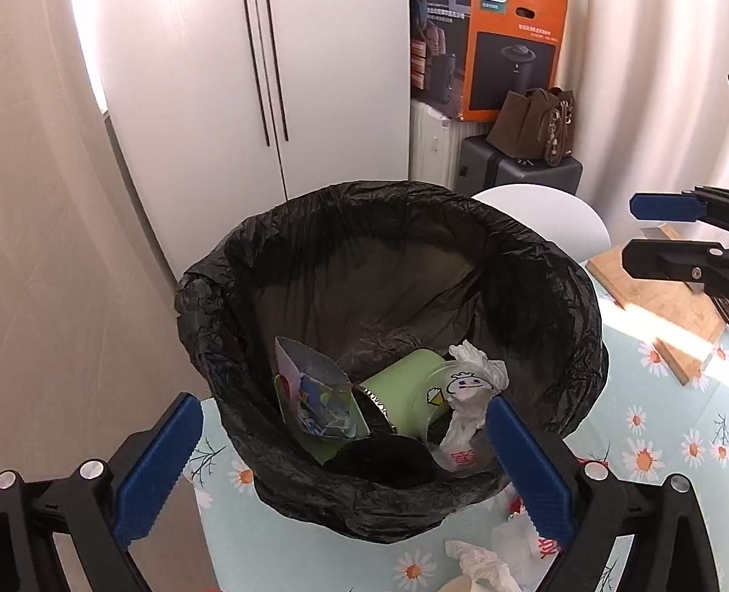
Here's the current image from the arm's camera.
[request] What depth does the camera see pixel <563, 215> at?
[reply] Looks like 51.6 cm.
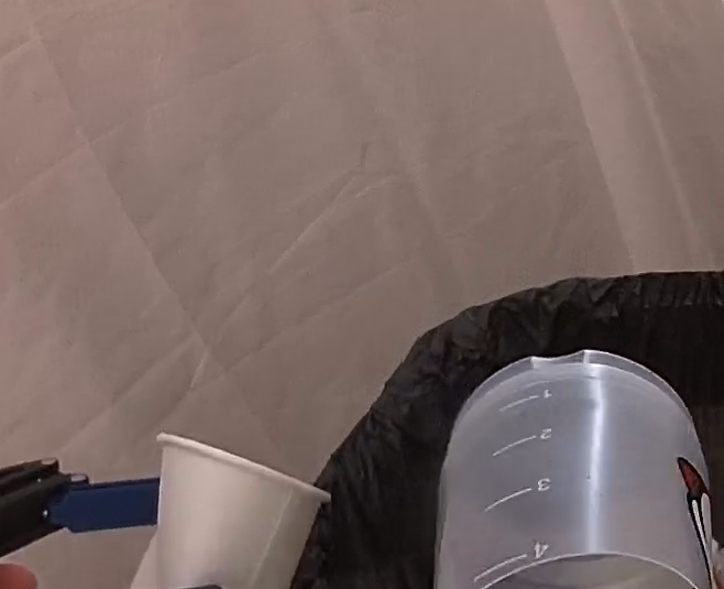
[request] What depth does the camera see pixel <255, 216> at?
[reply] Looks like 59.3 cm.
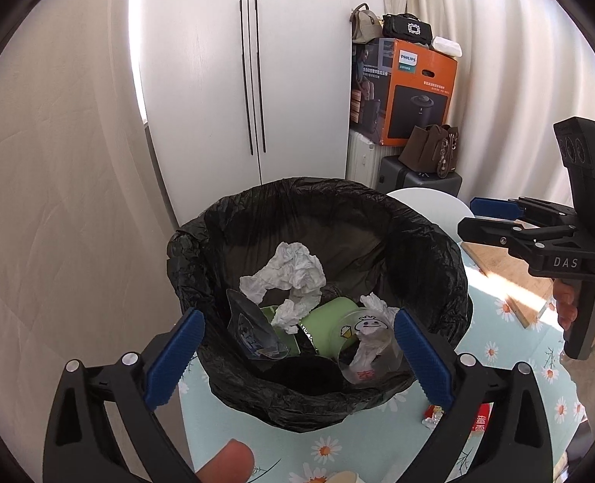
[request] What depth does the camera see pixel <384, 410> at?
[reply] Looks like 23.1 cm.
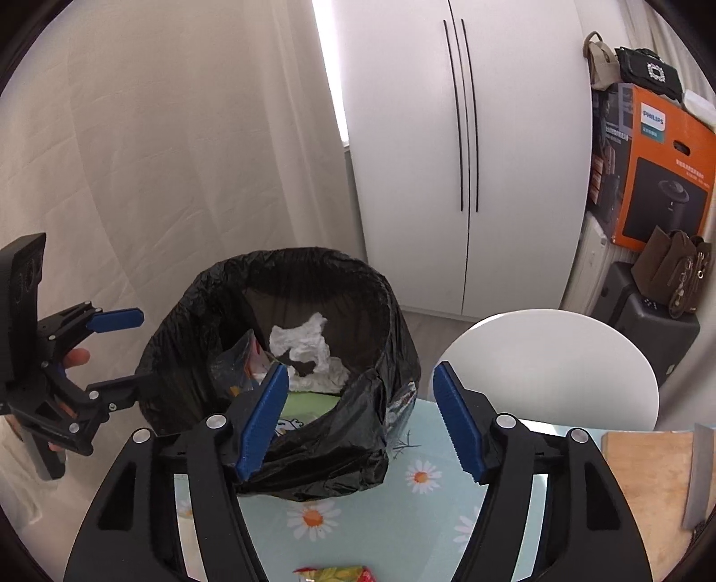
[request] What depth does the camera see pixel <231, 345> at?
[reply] Looks like 31.8 cm.
